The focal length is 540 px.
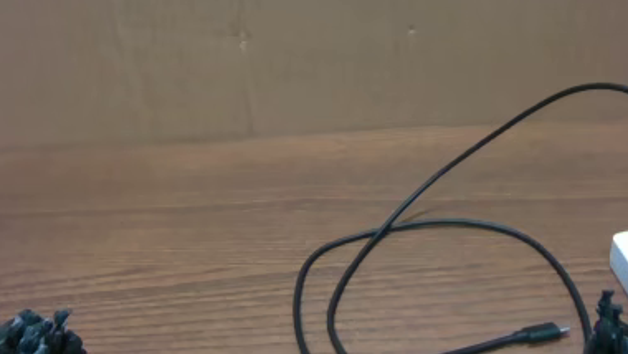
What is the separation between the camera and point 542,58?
572mm

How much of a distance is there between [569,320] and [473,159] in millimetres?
229

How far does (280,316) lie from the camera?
37.7 centimetres

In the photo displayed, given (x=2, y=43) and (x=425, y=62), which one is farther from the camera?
(x=2, y=43)

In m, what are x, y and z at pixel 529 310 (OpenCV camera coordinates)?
(0.142, 0.087, 0.352)

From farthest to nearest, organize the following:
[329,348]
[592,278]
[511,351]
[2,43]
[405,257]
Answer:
[2,43] → [405,257] → [592,278] → [329,348] → [511,351]

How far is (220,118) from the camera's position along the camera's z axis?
659 mm

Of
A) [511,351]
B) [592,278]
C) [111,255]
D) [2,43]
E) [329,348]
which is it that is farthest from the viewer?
[2,43]

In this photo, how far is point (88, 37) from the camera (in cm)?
63.3

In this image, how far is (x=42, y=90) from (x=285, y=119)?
1.019 feet

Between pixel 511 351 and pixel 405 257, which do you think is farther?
pixel 405 257

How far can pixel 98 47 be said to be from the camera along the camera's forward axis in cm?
63.8

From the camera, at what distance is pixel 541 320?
0.343 meters

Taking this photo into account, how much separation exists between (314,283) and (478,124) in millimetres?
318

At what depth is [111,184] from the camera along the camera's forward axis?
0.592 metres

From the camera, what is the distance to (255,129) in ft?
2.164

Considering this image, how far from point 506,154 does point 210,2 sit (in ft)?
1.184

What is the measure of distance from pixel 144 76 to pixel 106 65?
1.90 inches

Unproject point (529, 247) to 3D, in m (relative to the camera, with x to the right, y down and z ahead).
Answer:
(0.165, 0.053, 0.408)

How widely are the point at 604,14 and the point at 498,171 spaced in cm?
20.8

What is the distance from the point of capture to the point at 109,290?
425 millimetres

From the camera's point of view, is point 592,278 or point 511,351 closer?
point 511,351

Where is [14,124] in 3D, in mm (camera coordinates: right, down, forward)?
(-391, -69, 704)
